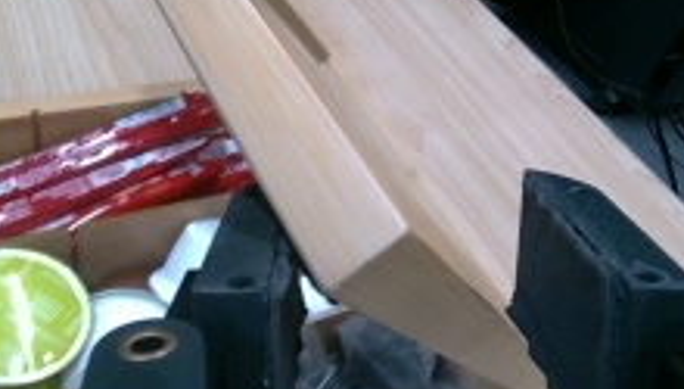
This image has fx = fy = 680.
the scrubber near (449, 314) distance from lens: Not in frame
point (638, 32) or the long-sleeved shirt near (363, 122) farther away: Not in view
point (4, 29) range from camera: 17.6 inches
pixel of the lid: (318, 178)
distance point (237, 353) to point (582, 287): 1.6 inches
